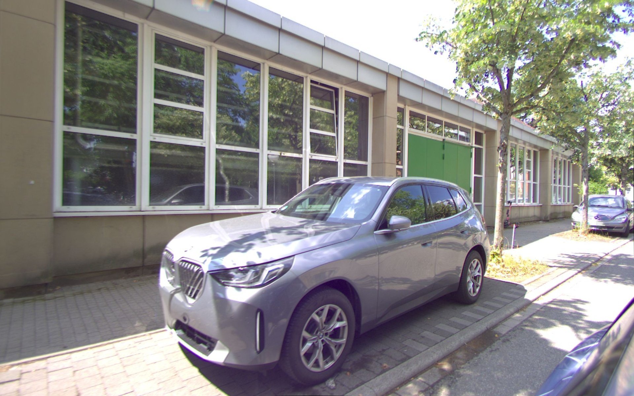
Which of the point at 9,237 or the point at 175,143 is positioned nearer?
the point at 9,237

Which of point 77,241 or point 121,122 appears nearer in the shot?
point 77,241

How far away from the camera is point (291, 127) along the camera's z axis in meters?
7.64

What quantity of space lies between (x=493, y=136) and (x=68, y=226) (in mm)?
14828

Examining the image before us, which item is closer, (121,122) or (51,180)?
(51,180)

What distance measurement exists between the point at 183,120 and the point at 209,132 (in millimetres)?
536

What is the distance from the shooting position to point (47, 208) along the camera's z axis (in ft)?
14.2

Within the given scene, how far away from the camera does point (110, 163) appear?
5.29 meters

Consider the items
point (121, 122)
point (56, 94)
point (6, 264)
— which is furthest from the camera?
point (121, 122)

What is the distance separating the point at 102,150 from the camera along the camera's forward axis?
5.18 meters

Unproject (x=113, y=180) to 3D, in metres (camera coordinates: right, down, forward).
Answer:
(-3.22, -0.22, 5.29)

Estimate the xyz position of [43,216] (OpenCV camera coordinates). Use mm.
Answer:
(-3534, 283, 4302)

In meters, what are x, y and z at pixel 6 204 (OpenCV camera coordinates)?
(-3.79, 0.12, 4.06)

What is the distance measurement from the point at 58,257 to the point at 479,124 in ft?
46.0

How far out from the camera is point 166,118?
244 inches

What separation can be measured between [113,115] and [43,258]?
243 centimetres

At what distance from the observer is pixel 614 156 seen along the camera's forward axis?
16.9m

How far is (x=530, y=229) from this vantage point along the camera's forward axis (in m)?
13.9

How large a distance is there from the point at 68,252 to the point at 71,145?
1.66 meters

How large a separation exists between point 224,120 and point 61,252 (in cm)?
366

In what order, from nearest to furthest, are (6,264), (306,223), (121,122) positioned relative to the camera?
(306,223) < (6,264) < (121,122)

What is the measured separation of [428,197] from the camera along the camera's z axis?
3994 millimetres

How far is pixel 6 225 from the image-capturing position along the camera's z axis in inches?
160
